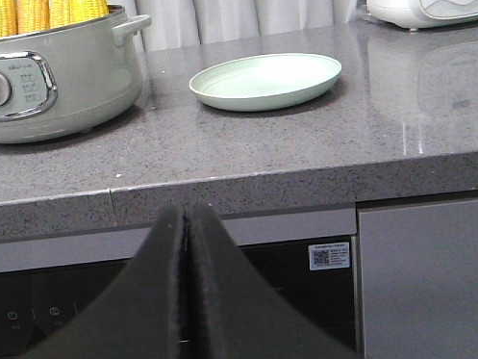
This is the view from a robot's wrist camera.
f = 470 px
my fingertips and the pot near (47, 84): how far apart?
About 44.8 cm straight-line.
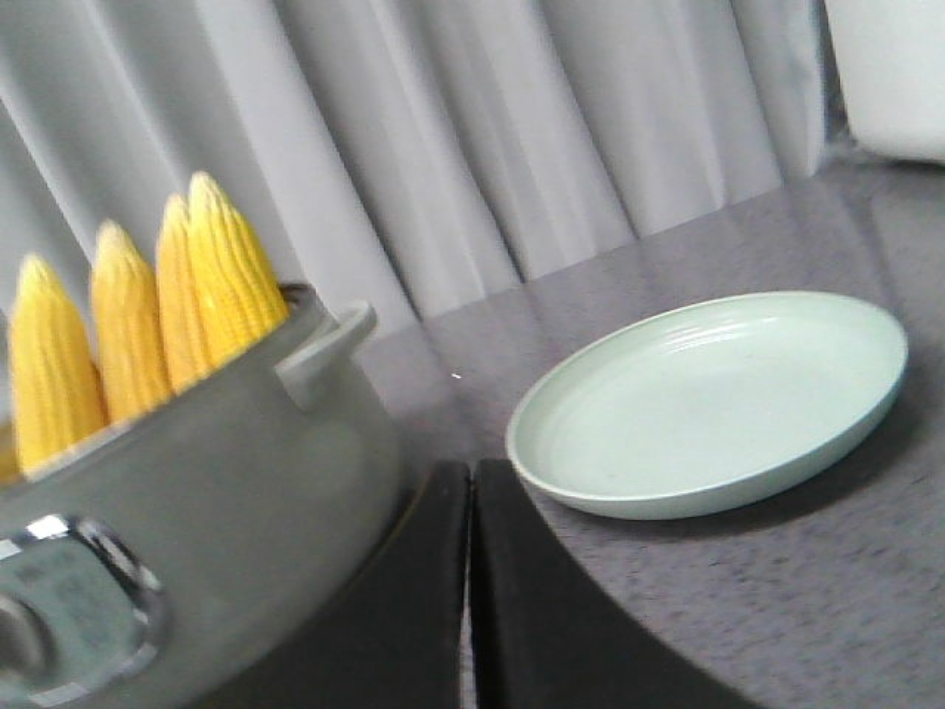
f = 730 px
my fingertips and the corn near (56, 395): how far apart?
About 39.4 cm straight-line.
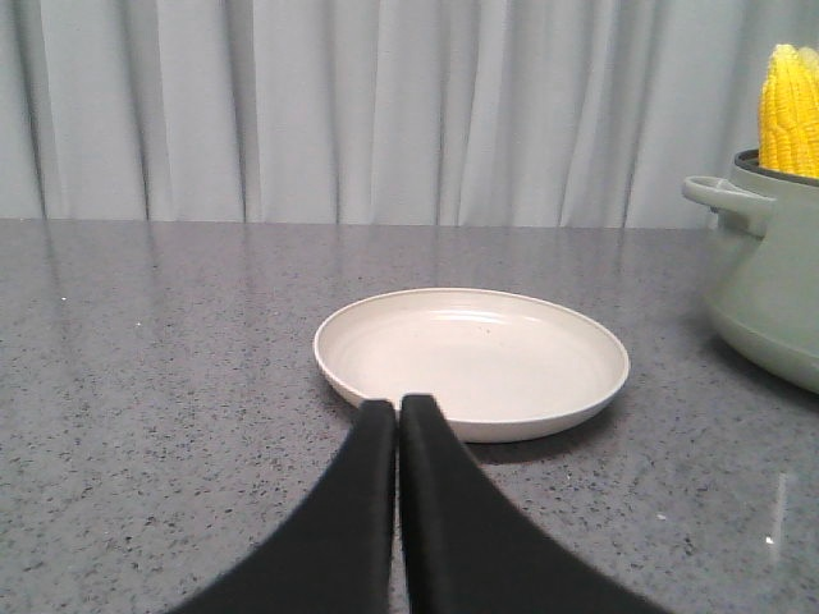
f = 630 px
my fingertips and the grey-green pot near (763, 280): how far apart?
About 35.4 cm straight-line.
